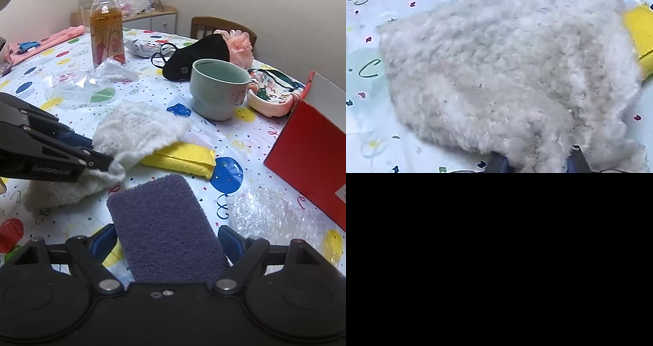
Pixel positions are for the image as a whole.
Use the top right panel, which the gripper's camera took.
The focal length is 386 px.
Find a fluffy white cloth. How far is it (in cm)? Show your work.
Location: (520, 60)
Edges: (444, 147), (638, 99)
Size in the image = √((638 - 444)² + (147 - 99)²) = 200 px
Real size ≈ 9.1 cm
Distance = focal length × real size / size in the image = 386 × 9.1 / 200 = 17.6 cm
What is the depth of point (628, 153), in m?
0.156
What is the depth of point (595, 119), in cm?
16.3
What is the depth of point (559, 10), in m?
0.204
